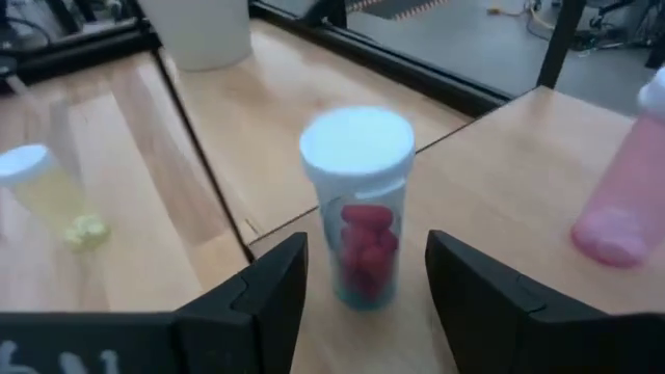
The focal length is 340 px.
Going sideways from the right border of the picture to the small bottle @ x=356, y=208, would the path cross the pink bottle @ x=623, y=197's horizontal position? Yes.
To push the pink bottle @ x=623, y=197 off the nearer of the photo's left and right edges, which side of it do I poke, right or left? Left.
